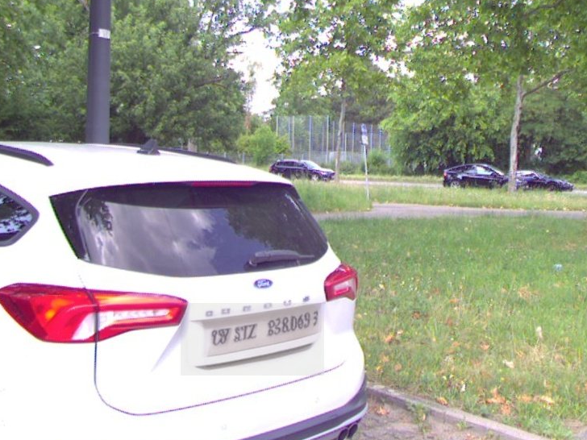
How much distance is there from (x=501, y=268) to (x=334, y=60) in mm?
31719

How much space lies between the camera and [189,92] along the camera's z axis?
86.7 ft

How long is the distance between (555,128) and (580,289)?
189 feet

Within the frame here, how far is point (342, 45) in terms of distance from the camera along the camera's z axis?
4378 centimetres

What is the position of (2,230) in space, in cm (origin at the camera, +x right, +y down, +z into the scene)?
(-114, 4, 314)

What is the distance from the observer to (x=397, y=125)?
64.3 meters

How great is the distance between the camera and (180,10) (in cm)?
2702

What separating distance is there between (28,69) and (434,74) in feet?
59.4

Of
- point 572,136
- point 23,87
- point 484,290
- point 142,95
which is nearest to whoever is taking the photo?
point 484,290

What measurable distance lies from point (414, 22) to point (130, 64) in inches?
613

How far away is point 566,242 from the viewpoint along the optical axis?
1235 cm

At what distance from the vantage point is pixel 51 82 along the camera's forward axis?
26.9 meters

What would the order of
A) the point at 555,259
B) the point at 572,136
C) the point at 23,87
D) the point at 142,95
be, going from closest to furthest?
the point at 555,259 < the point at 23,87 < the point at 142,95 < the point at 572,136

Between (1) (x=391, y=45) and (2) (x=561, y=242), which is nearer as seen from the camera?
(2) (x=561, y=242)

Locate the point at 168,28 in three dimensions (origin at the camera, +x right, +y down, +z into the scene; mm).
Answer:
(-4650, -6818, 29256)

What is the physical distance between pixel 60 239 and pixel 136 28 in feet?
77.1

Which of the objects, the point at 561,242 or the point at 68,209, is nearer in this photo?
the point at 68,209

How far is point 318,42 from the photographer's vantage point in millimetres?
43453

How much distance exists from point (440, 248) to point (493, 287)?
7.61ft

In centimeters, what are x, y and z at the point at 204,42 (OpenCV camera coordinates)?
(-308, -593, 2739)

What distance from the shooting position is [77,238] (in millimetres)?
2844

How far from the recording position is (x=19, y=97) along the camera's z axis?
68.8 feet

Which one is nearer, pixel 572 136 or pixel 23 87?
pixel 23 87
